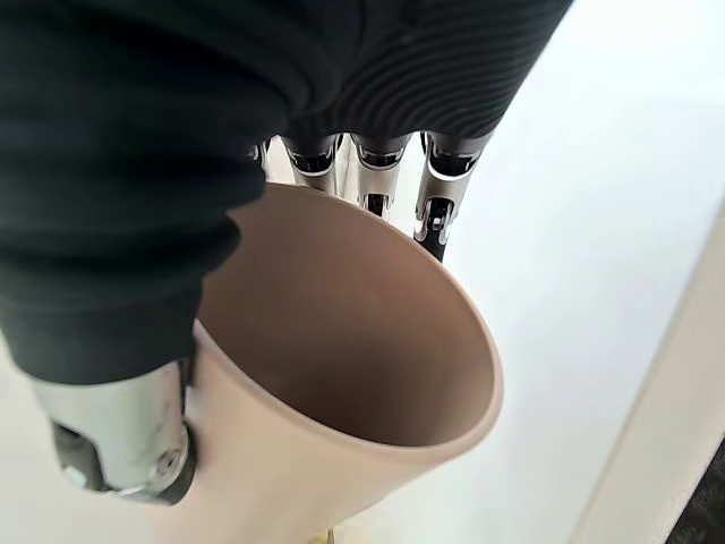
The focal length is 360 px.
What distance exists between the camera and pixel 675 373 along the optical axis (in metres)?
0.172

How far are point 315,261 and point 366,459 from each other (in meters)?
0.085

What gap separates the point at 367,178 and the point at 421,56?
8.0 cm

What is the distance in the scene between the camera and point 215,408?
0.254ft

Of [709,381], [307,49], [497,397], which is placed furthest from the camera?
[709,381]

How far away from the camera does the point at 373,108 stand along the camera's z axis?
7.8cm

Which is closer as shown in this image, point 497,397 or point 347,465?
point 347,465

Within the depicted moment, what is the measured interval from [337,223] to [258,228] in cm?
2.9

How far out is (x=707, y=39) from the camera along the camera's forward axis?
0.506 feet

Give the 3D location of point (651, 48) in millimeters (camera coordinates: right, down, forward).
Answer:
(148, -118, 169)

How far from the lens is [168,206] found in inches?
1.87

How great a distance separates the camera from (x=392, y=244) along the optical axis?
138 millimetres

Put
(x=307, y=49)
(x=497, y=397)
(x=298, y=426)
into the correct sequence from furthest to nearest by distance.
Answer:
1. (x=497, y=397)
2. (x=298, y=426)
3. (x=307, y=49)

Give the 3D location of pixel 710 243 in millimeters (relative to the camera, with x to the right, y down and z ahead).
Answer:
(166, -23, 161)

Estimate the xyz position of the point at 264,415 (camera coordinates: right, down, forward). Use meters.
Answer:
(-0.016, 0.024, 0.070)

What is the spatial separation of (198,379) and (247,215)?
6.7 centimetres

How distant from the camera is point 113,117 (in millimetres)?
39

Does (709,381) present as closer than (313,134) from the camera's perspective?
No

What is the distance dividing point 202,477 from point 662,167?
0.772ft

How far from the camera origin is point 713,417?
160 mm

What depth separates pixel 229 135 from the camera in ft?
0.161

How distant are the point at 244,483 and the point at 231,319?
0.063 metres

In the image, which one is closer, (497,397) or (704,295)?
(497,397)
